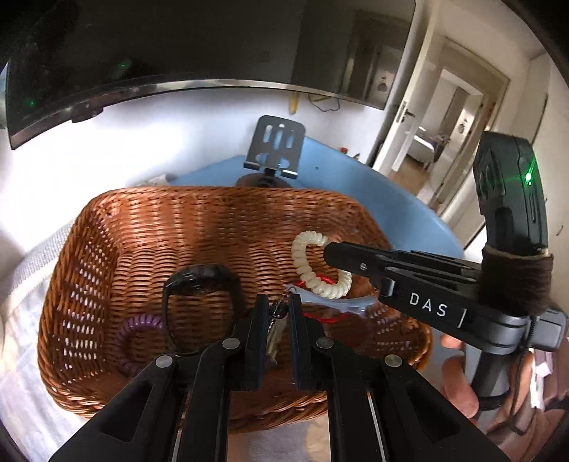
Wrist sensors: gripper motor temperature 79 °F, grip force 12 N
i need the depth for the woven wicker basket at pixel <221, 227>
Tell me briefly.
Roughly 21.4 centimetres from the viewpoint.

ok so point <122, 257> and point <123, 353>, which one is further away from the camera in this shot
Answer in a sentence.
I think point <122, 257>.

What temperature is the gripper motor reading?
79 °F

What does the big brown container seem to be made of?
It seems to be made of woven strands, like wicker.

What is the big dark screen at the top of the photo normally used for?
It is normally used for showing pictures or video, as a monitor or TV does.

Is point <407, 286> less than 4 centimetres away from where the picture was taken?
No

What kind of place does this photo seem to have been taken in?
It seems to be indoors, in a room with white walls and an open doorway.

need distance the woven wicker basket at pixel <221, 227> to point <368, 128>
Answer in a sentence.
That's roughly 116.4 centimetres.

